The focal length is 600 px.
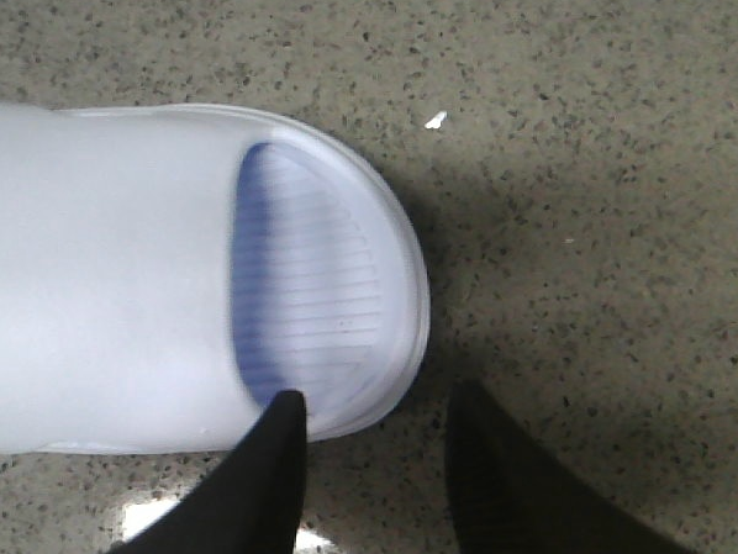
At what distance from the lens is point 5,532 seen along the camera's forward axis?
17.7 centimetres

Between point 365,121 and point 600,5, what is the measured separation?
3.43 inches

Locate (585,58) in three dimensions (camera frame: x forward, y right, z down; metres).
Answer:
(0.196, 0.071, -0.071)

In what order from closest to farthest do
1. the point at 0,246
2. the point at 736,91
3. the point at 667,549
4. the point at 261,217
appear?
the point at 667,549 → the point at 0,246 → the point at 261,217 → the point at 736,91

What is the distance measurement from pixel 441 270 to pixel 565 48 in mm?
85

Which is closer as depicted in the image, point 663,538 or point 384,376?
point 663,538

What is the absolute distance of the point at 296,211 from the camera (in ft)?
0.556

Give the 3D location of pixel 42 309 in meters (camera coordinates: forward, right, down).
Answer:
(0.135, -0.072, 0.007)

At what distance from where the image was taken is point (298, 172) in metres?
0.170

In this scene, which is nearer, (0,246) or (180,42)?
(0,246)

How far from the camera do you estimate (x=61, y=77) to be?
0.661 feet

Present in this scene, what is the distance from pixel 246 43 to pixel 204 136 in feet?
0.196

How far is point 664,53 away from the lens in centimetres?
19.5

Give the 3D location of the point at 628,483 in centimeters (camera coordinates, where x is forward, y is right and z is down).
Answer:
(17.3, 7.4, 5.8)

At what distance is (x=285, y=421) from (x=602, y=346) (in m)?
0.116

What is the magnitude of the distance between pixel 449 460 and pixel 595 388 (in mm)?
77

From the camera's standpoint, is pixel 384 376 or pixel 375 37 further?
pixel 375 37

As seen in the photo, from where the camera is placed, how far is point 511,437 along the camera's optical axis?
91 mm

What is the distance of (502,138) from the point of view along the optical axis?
19.2 cm

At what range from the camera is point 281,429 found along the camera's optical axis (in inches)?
3.77

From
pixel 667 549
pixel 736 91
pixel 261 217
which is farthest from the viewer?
pixel 736 91

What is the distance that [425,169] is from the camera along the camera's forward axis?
191mm
